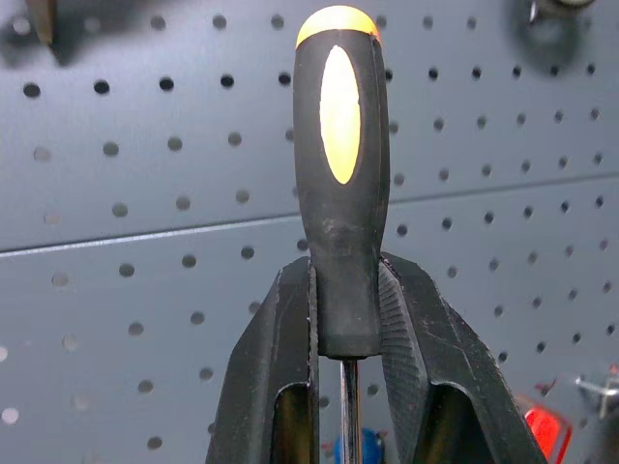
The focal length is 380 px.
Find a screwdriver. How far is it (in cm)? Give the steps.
Pixel: (340, 145)
Edges: (306, 236), (382, 233)
Size in the image = sqrt((382 - 306)^2 + (236 - 233)^2) = 76 px
Actual size ≈ 1.9 cm
Distance = focal length * actual size / size in the image = 380 * 1.9 / 76 = 9.5 cm
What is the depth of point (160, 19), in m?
0.163
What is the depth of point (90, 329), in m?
0.163
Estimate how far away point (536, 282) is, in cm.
21.1
